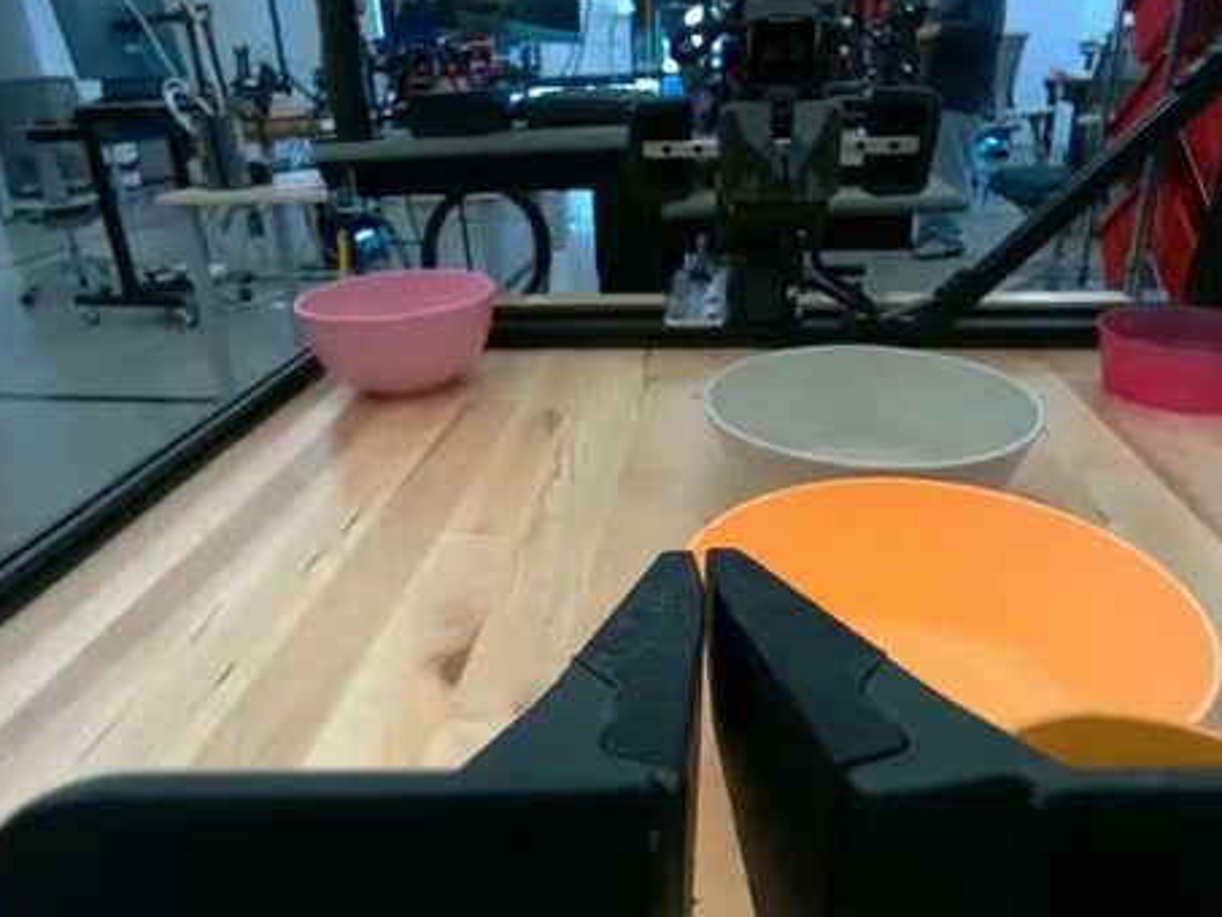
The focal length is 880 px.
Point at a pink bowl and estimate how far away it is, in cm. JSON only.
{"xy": [397, 324], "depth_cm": 61.5}
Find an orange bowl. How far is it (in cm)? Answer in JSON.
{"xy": [1004, 597], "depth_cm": 34.7}
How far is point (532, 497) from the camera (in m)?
0.51
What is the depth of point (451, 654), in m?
0.38
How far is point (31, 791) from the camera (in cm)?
31.3
